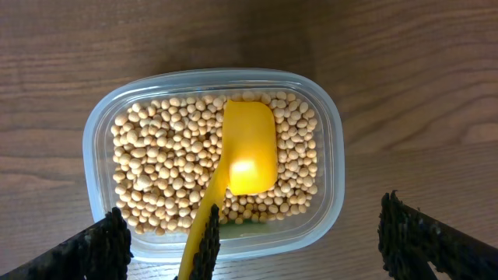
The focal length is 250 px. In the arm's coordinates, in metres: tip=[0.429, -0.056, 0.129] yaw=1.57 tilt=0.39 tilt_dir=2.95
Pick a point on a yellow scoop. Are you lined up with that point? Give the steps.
Yellow scoop: pixel (246, 170)
Where the gripper would land: (239, 190)
Gap right in the picture ≈ 0.003 m
Gap up in the picture ≈ 0.014 m
Picture right, in the arm's axes = (cos(yaw), sin(yaw)) = (cos(1.57), sin(1.57)) = (0.001, 1.000)
Picture up, in the arm's axes = (-sin(yaw), cos(yaw)) = (-1.000, 0.001)
Move = gap right · picture right + gap up · picture up = 0.003 · (0.001, 1.000) + 0.014 · (-1.000, 0.001) = (-0.014, 0.003) m
Goal = tip + move = (0.429, -0.056) + (-0.014, 0.003) = (0.415, -0.053) m
Distance to move = √((-0.014)² + 0.003²) = 0.014 m
Lined up (within 0.02 m)? 0.014 < 0.02, so yes
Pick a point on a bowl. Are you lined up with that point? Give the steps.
Bowl: pixel (251, 240)
Where the gripper would land: (239, 190)
Gap right in the picture ≈ 0.008 m
Gap up in the picture ≈ -0.035 m
Picture right, in the arm's axes = (cos(yaw), sin(yaw)) = (cos(1.57), sin(1.57)) = (0.001, 1.000)
Picture up, in the arm's axes = (-sin(yaw), cos(yaw)) = (-1.000, 0.001)
Move = gap right · picture right + gap up · picture up = 0.008 · (0.001, 1.000) + (-0.035) · (-1.000, 0.001) = (0.035, 0.008) m
Goal = tip + move = (0.429, -0.056) + (0.035, 0.008) = (0.464, -0.048) m
Distance to move = √(0.035² + 0.008²) = 0.036 m
Lined up (within 0.02 m)? 0.036 ≥ 0.02, so no
